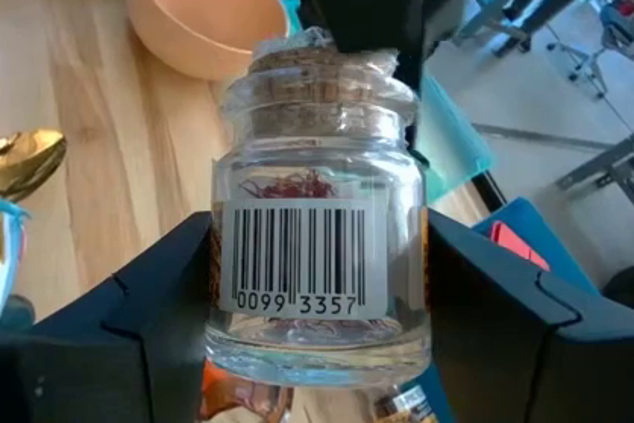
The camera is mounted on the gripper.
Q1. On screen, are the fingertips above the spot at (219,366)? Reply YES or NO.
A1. YES

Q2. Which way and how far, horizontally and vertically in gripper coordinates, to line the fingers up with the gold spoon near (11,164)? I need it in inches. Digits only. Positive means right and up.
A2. -6.6, -2.1

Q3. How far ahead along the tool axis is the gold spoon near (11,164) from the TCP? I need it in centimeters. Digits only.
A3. 17.4

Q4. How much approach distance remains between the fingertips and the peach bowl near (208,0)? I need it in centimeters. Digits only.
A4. 41.1

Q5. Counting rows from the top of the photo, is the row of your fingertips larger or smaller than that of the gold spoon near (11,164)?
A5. larger

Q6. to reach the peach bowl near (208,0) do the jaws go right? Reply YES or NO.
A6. NO

